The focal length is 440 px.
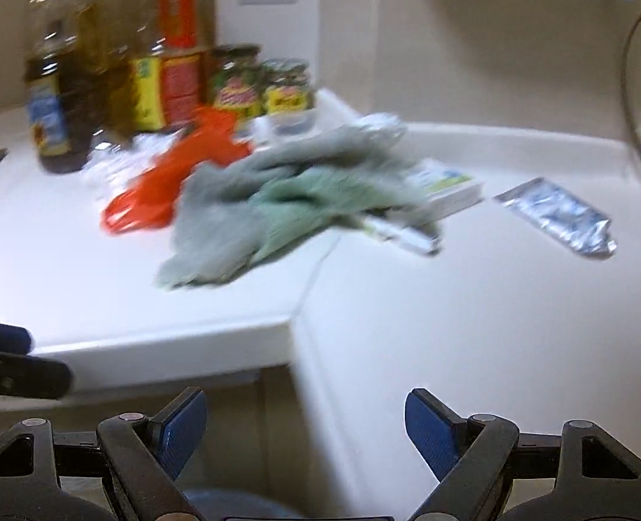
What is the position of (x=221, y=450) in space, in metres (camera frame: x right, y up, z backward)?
(-0.089, -0.172, -0.370)

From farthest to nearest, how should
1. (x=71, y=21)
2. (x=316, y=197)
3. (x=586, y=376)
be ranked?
(x=71, y=21), (x=316, y=197), (x=586, y=376)

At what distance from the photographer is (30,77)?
420 mm

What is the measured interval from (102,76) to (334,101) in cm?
29.8

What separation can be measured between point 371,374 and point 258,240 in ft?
0.433

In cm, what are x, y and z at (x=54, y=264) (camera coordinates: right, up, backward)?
(-22.0, 0.0, -32.1)

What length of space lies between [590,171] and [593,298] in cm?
33.2

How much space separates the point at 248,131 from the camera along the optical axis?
0.562 meters

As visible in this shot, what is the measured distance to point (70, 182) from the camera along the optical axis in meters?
0.464

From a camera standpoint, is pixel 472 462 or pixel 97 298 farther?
pixel 97 298

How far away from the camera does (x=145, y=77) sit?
51.4 cm

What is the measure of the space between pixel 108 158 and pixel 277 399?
275 mm

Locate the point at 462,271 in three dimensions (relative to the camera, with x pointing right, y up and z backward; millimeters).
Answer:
(110, -8, -333)

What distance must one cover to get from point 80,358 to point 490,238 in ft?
1.129

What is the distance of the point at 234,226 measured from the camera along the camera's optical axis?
0.330 m

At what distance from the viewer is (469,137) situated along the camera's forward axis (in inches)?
18.72

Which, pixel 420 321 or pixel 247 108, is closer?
pixel 420 321

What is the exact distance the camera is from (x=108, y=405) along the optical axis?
30.5cm

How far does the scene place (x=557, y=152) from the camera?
1.697ft

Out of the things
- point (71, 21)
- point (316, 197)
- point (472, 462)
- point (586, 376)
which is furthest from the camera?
point (71, 21)

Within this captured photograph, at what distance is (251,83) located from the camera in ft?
1.796

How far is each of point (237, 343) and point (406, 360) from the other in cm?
10.6

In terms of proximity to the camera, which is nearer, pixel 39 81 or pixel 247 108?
pixel 39 81
